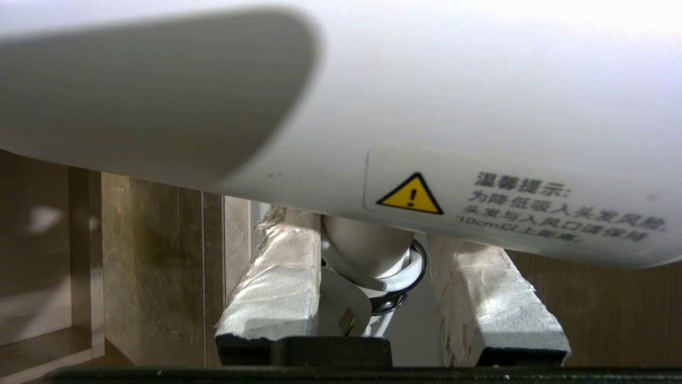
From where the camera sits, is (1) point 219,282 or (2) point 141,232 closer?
(1) point 219,282

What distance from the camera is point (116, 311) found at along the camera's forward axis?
0.846 meters

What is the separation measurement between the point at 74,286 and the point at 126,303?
0.204 m

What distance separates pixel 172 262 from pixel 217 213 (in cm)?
18.7

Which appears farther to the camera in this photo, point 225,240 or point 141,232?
point 141,232

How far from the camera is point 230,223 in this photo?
20.89 inches

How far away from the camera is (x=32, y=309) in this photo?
599 mm

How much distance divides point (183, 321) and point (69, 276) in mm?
232

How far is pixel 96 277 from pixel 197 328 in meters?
0.186

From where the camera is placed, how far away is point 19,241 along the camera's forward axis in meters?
0.580

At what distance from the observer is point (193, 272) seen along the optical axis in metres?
0.588

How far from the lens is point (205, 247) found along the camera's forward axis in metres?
0.561

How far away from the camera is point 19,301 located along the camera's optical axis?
585 millimetres

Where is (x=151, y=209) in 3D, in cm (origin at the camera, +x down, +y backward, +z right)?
(3.9, -68.6, -37.6)

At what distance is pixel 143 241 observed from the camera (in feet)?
2.361

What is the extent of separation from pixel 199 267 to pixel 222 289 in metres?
0.076

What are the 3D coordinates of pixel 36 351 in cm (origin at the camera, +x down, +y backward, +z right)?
(26.3, -55.5, -49.1)

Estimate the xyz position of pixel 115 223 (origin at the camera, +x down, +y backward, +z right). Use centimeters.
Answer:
(8.1, -81.6, -53.3)

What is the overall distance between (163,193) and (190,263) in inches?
5.93

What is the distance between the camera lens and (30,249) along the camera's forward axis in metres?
0.591
